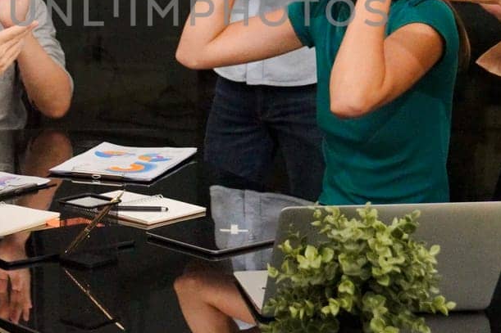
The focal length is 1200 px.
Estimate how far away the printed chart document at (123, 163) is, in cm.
271.1
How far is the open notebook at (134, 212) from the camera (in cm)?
230.9
